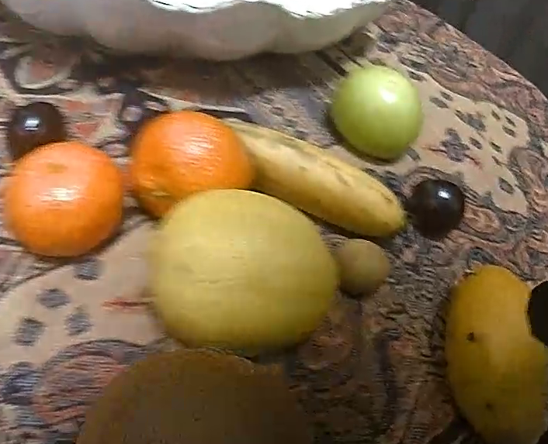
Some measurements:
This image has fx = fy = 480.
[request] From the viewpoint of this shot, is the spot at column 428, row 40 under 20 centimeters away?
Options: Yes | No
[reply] No
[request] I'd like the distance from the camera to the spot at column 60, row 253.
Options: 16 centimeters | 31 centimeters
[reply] 16 centimeters
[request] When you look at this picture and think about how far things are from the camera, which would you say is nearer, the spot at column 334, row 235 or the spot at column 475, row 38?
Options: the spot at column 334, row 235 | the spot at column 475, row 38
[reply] the spot at column 334, row 235
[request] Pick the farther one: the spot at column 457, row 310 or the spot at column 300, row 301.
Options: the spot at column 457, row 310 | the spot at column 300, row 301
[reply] the spot at column 457, row 310
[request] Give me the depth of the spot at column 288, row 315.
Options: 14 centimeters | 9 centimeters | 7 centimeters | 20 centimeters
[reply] 14 centimeters
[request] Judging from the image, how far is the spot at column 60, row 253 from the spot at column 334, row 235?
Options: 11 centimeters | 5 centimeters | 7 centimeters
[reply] 11 centimeters
